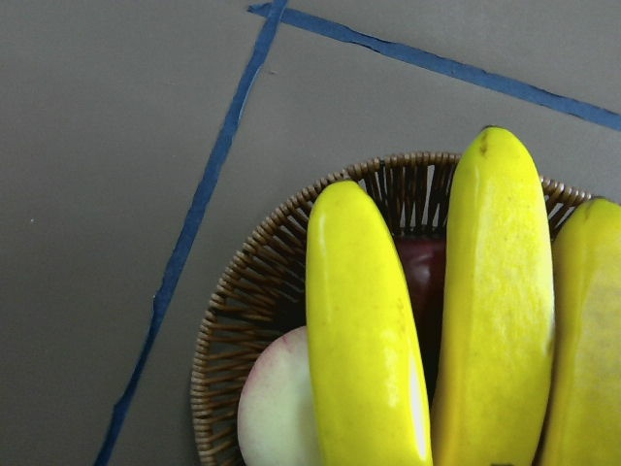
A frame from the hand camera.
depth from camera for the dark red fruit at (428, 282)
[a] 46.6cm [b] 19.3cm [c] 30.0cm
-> [b]
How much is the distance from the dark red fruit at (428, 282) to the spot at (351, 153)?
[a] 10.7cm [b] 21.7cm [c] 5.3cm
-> [a]
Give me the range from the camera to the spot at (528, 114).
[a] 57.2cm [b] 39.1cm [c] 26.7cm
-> [c]
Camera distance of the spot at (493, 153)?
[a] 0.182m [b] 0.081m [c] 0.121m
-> [a]
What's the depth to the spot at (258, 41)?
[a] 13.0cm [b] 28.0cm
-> [b]
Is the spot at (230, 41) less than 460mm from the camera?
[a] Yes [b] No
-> [a]
